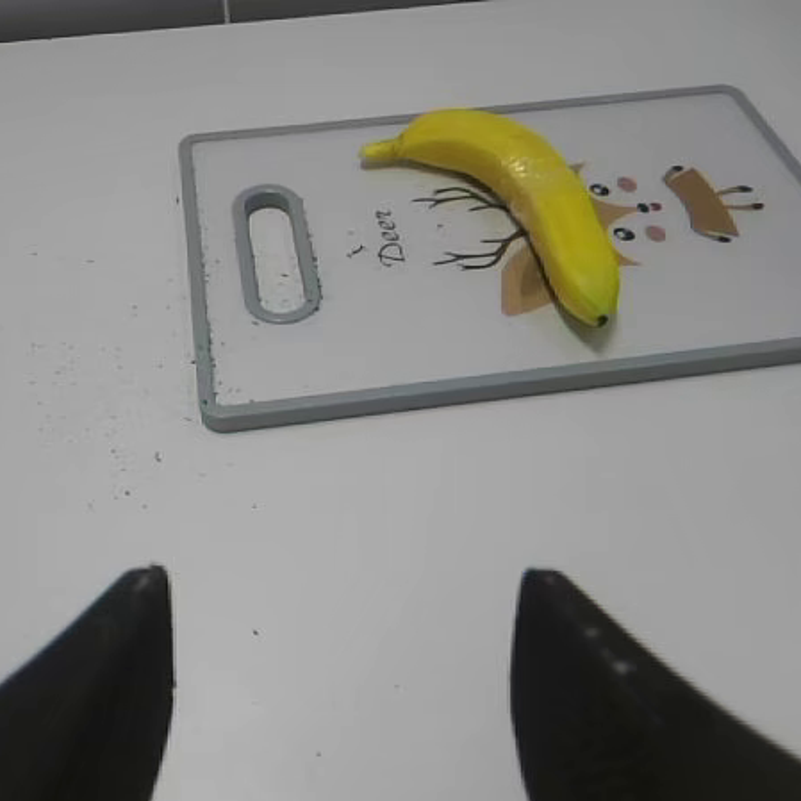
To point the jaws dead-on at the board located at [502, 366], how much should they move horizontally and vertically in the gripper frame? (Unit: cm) Right 8.1 centimetres; down 5.9 centimetres
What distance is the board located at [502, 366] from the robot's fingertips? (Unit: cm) Approximately 31.7 centimetres
